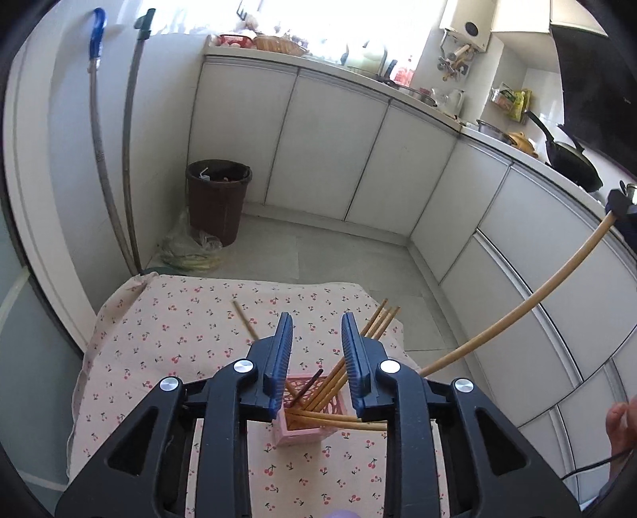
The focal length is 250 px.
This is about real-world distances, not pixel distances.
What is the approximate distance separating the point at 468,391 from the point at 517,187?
0.93 metres

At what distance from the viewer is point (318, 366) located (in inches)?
15.00

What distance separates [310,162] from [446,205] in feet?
2.18

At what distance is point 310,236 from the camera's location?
1195 mm

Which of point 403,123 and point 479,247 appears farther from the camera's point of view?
point 403,123

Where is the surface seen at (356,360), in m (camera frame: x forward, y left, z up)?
(0.083, -0.014, -0.036)

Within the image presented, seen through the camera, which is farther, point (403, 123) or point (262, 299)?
point (403, 123)

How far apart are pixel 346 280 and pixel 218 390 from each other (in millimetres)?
958

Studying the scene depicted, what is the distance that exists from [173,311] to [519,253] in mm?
974

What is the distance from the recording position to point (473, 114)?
111.5cm

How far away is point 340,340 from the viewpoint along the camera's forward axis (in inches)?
17.20

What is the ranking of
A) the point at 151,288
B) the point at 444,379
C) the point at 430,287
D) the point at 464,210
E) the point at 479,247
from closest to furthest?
the point at 151,288, the point at 444,379, the point at 479,247, the point at 464,210, the point at 430,287

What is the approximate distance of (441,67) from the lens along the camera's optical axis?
1.11 meters

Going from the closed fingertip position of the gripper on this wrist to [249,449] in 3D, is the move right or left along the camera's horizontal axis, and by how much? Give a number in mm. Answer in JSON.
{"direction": "left", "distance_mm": 93}

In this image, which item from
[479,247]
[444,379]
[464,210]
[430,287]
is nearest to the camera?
[444,379]

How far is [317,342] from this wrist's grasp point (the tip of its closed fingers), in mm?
308

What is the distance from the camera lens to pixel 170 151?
0.72 meters

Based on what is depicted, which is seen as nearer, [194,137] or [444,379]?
[444,379]

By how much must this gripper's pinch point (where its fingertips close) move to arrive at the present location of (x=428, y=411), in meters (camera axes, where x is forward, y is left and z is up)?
(-0.076, -0.031, -0.007)

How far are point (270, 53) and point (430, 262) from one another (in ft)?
3.84

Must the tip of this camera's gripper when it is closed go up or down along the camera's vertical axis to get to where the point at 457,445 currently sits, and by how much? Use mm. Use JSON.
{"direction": "down", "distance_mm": 17}

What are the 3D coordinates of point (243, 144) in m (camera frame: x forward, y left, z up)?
(0.922, 0.317, 0.488)

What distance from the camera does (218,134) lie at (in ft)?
2.88

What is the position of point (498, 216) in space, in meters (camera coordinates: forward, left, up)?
(0.731, -0.673, 0.162)

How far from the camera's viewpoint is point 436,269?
3.493 feet

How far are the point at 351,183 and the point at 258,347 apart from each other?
1.08 meters

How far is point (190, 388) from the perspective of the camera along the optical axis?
2.91 inches
